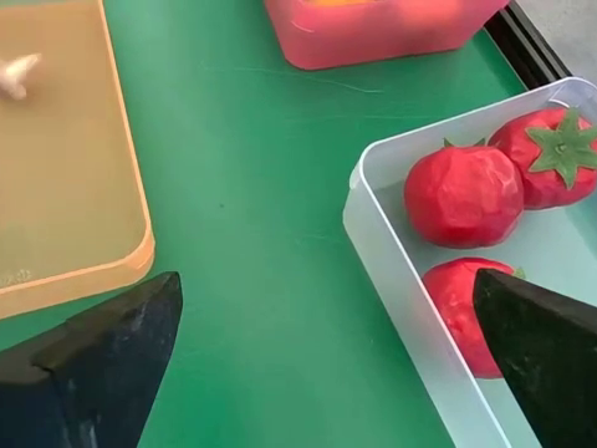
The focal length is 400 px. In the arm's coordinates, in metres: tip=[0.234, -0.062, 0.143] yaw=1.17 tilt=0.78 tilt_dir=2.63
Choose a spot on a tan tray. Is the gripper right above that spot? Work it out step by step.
Tan tray: at (20, 228)
Spot straight below the gripper: (273, 351)
Error right in the picture: about -0.156 m
Error up in the picture: about 0.068 m
Picture right, in the arm's axes = (cos(yaw), sin(yaw)) = (cos(1.17), sin(1.17)) = (0.390, 0.921)
Picture up, in the arm's axes = (-sin(yaw), cos(yaw)) = (-0.921, 0.390)
Move = error right * picture right + error up * picture up = -0.156 * (0.390, 0.921) + 0.068 * (-0.921, 0.390) = (-0.123, -0.117) m
New position = tip + move = (0.234, -0.062) + (-0.123, -0.117) = (0.111, -0.179) m
Distance to move = sqrt((-0.123)^2 + (-0.117)^2) = 0.170 m
Lined up (within 0.02 m)? 0.170 >= 0.02, so no
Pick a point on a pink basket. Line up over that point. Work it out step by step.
Pink basket: at (332, 36)
Spot straight below the gripper: (273, 351)
Error right in the picture: about 0.035 m
Error up in the picture: about 0.212 m
Picture right, in the arm's axes = (cos(yaw), sin(yaw)) = (cos(1.17), sin(1.17)) = (0.390, 0.921)
Picture up, in the arm's axes = (-sin(yaw), cos(yaw)) = (-0.921, 0.390)
Move = error right * picture right + error up * picture up = 0.035 * (0.390, 0.921) + 0.212 * (-0.921, 0.390) = (-0.182, 0.115) m
New position = tip + move = (0.234, -0.062) + (-0.182, 0.115) = (0.052, 0.053) m
Distance to move = sqrt((-0.182)^2 + 0.115^2) = 0.215 m
Lined up before moving (within 0.02 m)? 0.215 >= 0.02, so no
